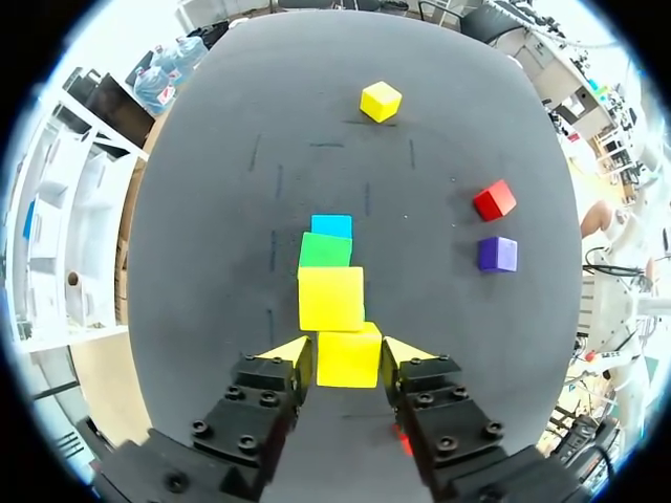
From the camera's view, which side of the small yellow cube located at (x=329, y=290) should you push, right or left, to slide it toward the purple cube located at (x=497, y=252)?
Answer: Left.
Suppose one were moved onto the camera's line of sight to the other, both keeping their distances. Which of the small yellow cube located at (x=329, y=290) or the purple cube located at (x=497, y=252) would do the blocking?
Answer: The small yellow cube.
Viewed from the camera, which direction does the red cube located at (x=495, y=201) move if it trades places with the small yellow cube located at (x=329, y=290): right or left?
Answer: Left.
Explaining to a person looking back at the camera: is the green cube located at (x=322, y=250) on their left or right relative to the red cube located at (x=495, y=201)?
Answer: Right.
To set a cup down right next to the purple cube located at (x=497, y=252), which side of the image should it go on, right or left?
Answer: Right.
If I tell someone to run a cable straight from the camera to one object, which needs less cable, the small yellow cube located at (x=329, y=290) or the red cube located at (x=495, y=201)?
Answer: The small yellow cube.
